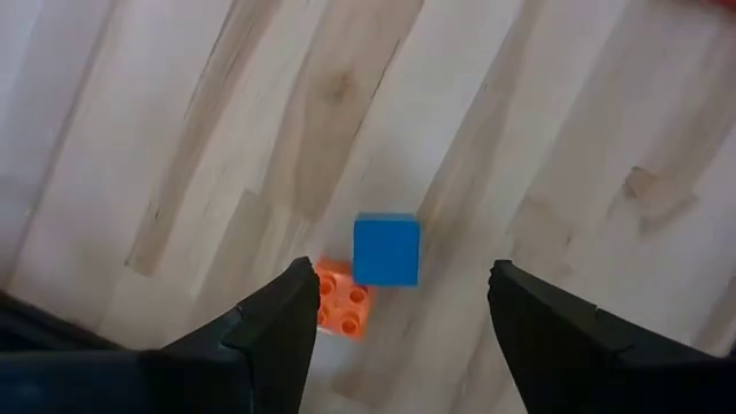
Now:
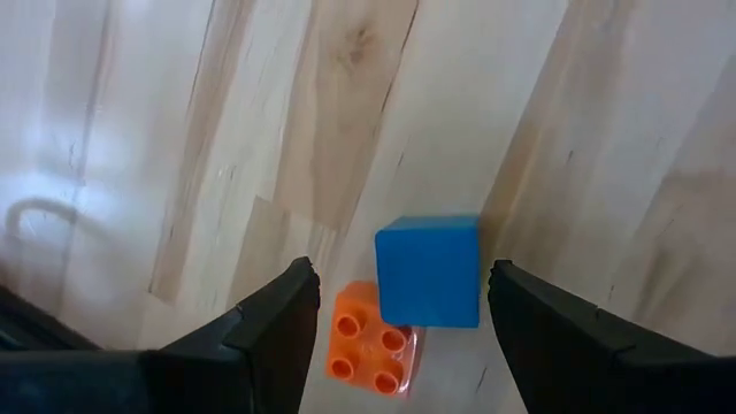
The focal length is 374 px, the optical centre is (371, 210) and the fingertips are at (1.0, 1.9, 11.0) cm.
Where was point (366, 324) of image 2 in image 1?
[337, 287]
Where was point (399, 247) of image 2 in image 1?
[370, 232]
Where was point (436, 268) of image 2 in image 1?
[393, 247]
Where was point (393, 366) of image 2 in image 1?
[356, 314]
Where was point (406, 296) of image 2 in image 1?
[373, 266]
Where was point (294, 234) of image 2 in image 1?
[276, 220]
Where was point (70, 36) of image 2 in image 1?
[59, 31]
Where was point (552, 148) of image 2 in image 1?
[462, 175]
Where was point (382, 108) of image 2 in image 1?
[353, 136]
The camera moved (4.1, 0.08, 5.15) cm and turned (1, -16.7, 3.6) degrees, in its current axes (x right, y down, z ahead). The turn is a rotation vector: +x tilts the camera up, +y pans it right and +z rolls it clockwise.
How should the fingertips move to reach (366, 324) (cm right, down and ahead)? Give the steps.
Same point in image 1: (337, 287)
Lens distortion: small
With the camera's turn undone = (337, 287) rotated by (-1, 16.7, -3.6) degrees = (452, 294)
Shift in x = 452 - 366 = 86 px
Pixels from centre = 452 - 371 = 81 px
Depth = (focal length × move right - pixels from centre × move ahead) / shift = (374 × 4.1 - 81 × 5.15) / 86 = (1533.4 - 417.15) / 86 = 1116.25 / 86 = 13.0 cm
Right of the camera = (x - centre x) × depth / focal length = (366 - 371) × 13.0 / 374 = -0.2 cm
Down from the camera = (y - centre y) × depth / focal length = (324 - 210) × 13.0 / 374 = 4.0 cm
From the fingertips = (right, down, depth) - fingertips = (-0.2, 4.0, 13.0) - (1.0, 1.9, 11.0) = (-1.2, 2.1, 2.0) cm
Between the fingers? no
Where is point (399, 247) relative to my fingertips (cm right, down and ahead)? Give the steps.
Same point in image 1: (370, 232)
Lens distortion: small
With the camera's turn undone = (370, 232) rotated by (-1, 16.7, -3.6) degrees = (484, 236)
Shift in x = 484 - 399 = 85 px
Pixels from centre = 484 - 371 = 113 px
Depth = (focal length × move right - pixels from centre × move ahead) / shift = (374 × 4.1 - 113 × 5.15) / 85 = (1533.4 - 581.95) / 85 = 951.45 / 85 = 11.2 cm
Right of the camera = (x - centre x) × depth / focal length = (399 - 371) × 11.2 / 374 = 0.8 cm
Down from the camera = (y - centre y) × depth / focal length = (247 - 210) × 11.2 / 374 = 1.1 cm
From the fingertips = (right, down, depth) - fingertips = (0.8, 1.1, 11.2) - (1.0, 1.9, 11.0) = (-0.2, -0.8, 0.2) cm
Between the fingers? maybe
